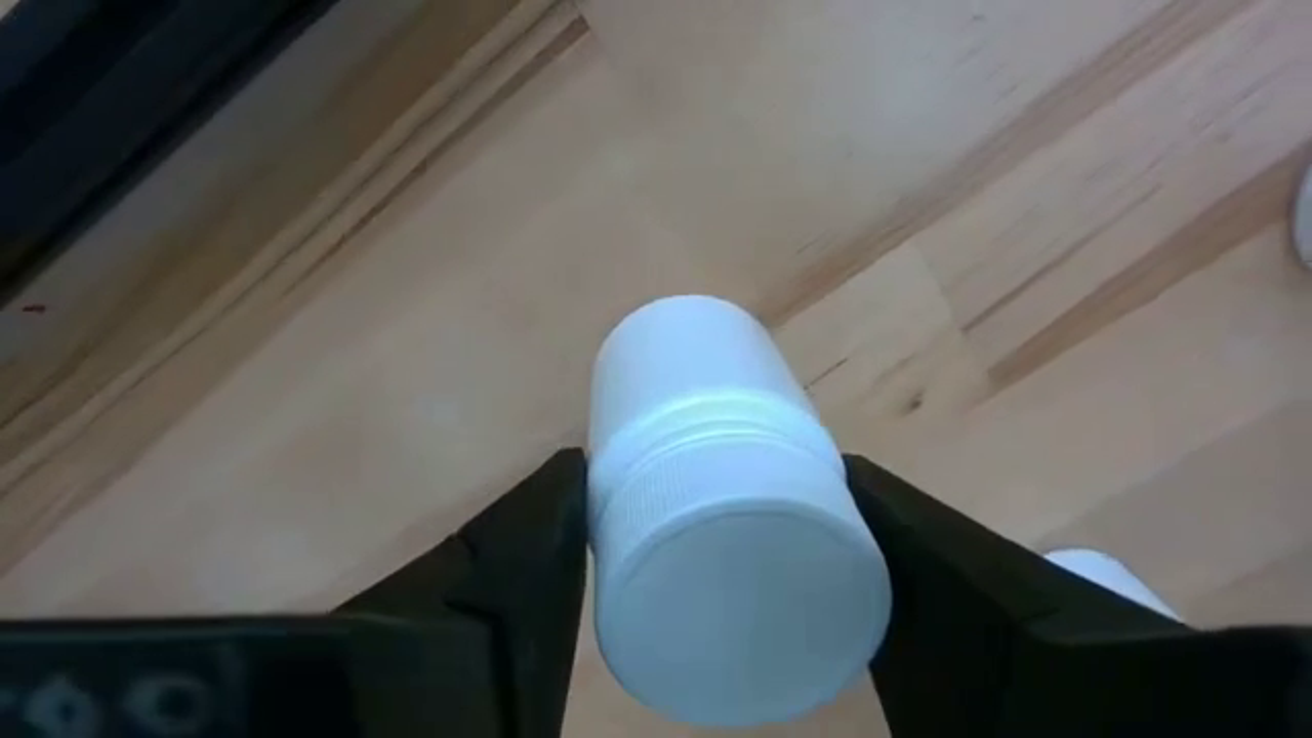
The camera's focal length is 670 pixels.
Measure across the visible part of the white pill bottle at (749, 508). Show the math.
Actual size ≈ 3.4 cm
Edge pixels: (588, 519), (856, 502)
Apparent size = √((856 − 588)² + (519 − 502)²) = 269 px
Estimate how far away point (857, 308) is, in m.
0.14
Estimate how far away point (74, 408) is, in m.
0.13
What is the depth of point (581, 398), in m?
0.14
